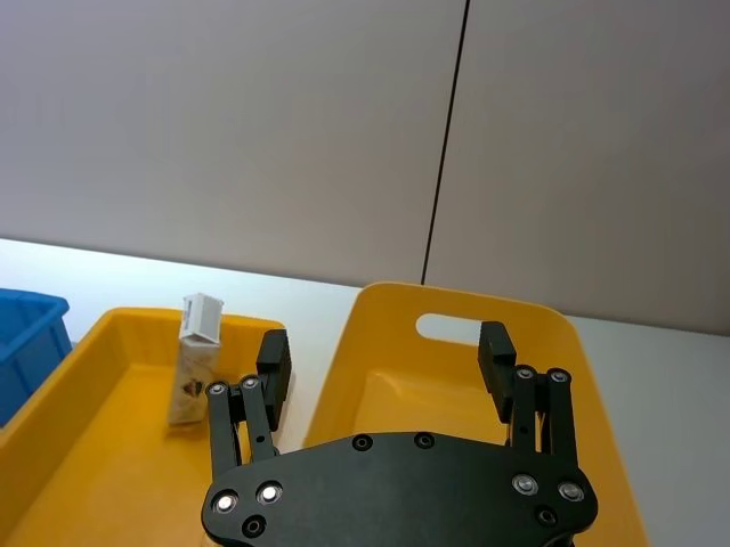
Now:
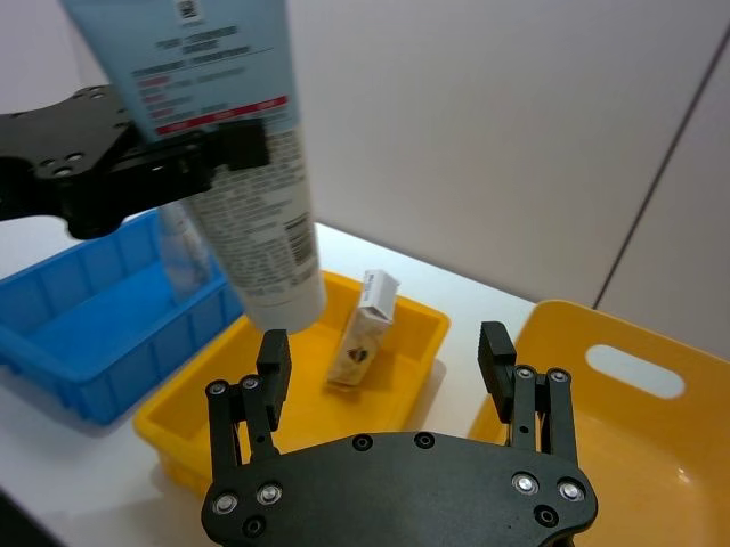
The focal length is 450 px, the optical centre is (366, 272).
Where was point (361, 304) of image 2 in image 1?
[181, 334]
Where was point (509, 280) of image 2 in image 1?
[343, 273]
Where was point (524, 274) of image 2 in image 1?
[354, 263]
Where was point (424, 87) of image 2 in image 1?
[212, 95]
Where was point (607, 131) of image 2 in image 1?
[393, 119]
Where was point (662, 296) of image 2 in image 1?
[472, 258]
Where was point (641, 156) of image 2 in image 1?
[426, 138]
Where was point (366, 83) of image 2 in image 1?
[149, 98]
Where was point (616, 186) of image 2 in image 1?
[412, 167]
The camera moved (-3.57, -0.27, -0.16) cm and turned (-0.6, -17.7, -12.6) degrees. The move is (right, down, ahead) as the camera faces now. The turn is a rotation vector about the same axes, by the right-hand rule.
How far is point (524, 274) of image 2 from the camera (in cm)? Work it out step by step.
In image 1: (354, 263)
Lens distortion: small
Without the rotation = (354, 263) rotated by (0.6, 17.7, 12.6) degrees = (498, 271)
Shift in x = 498 - 524 = -26 px
Pixels from centre = 498 - 366 = 132 px
Depth = (focal length · move right - pixels from centre · move ahead) / shift = (450 · (-3.57) - 132 · (-0.16)) / (-26) = (-1606.5 - (-21.12)) / (-26) = -1585.38 / (-26) = 61.0 cm
